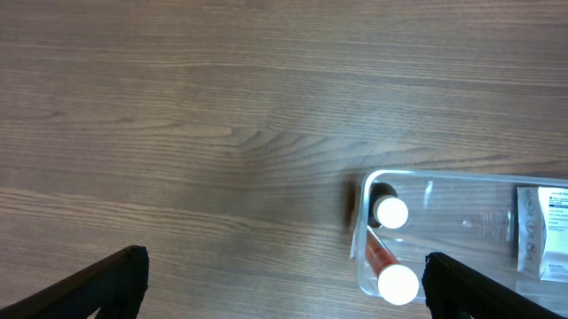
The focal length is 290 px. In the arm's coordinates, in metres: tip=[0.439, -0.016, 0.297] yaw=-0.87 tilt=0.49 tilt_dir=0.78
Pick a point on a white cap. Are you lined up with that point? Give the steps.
White cap: pixel (389, 208)
Spot straight below the gripper: (294, 193)
Gap right in the image ≈ 0.093 m
Gap up in the image ≈ -0.005 m
Image right, in the arm's axes = (cos(yaw), sin(yaw)) = (cos(-0.87), sin(-0.87)) = (0.645, -0.764)
Image up, in the arm's axes = (-sin(yaw), cos(yaw)) = (0.764, 0.645)
Move = gap right · image right + gap up · image up = 0.093 · (0.645, -0.764) + (-0.005) · (0.764, 0.645) = (0.056, -0.074) m
New position = tip + move = (0.439, -0.016) + (0.056, -0.074) = (0.495, -0.090) m
Length of the move = √(0.056² + (-0.074)²) = 0.093 m
Lined up (within 0.02 m)? 0.093 ≥ 0.02, so no
